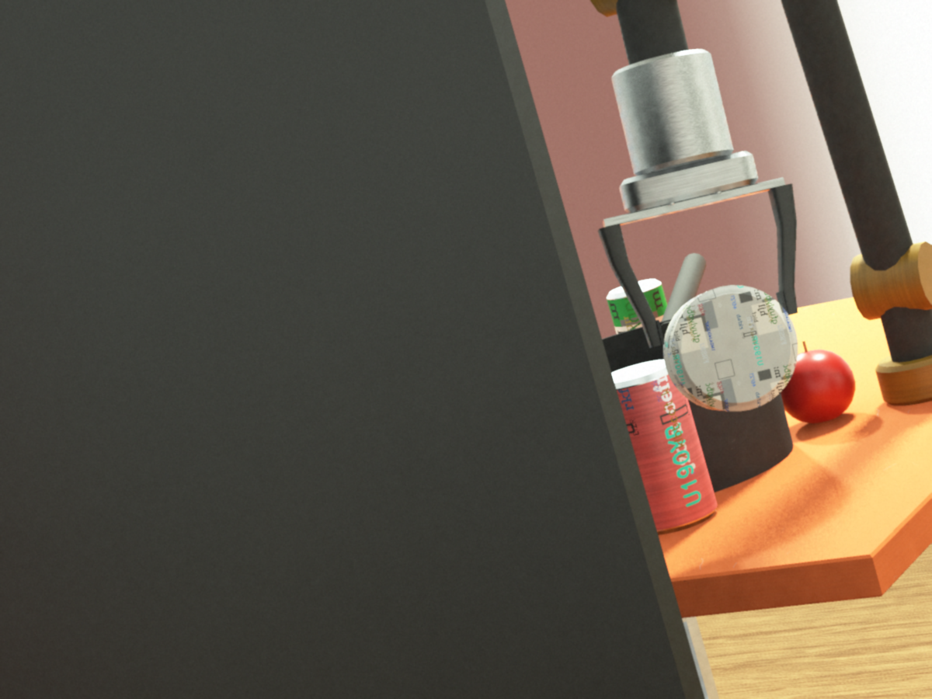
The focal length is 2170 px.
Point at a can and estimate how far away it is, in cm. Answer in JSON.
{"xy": [665, 447], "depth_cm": 162.9}
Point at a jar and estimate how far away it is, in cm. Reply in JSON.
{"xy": [731, 349], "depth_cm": 150.0}
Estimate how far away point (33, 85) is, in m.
1.292
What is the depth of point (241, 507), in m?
1.300
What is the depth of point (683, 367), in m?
1.501
